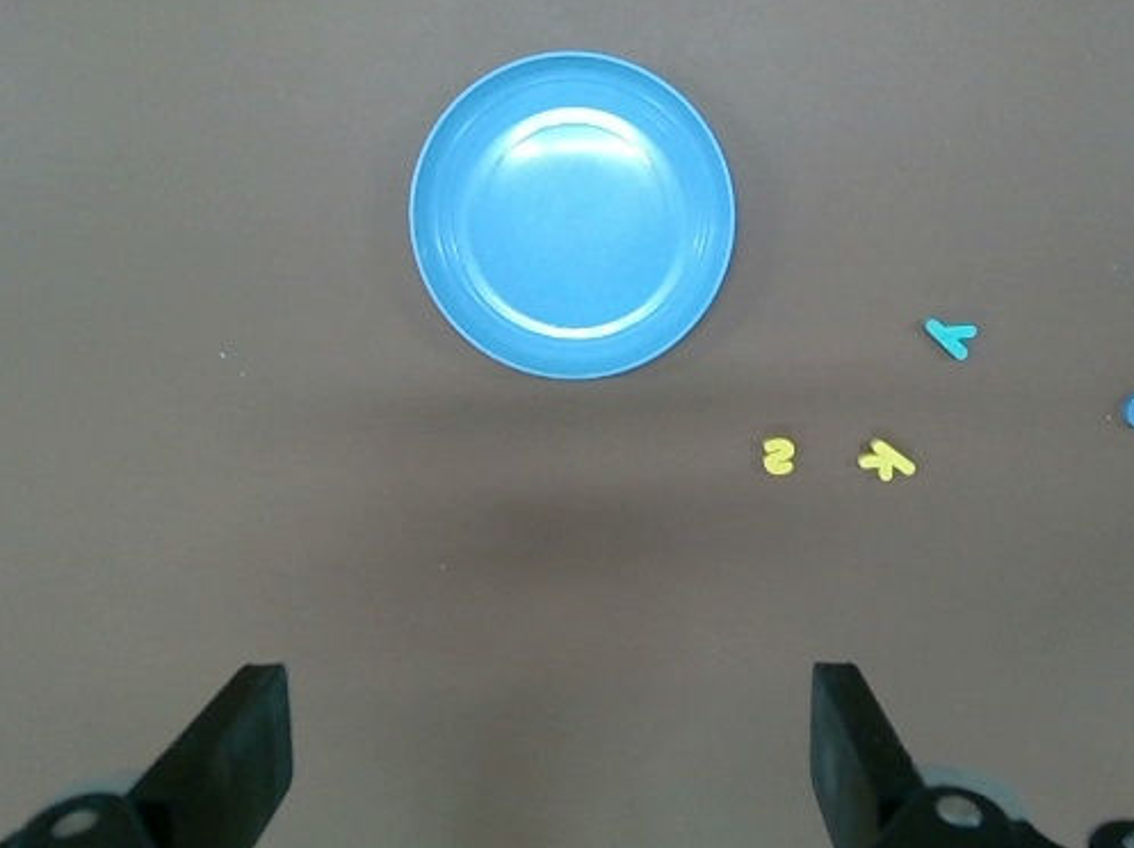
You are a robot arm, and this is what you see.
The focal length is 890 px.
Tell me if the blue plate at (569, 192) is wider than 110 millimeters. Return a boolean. true
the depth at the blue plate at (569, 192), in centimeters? 55.1
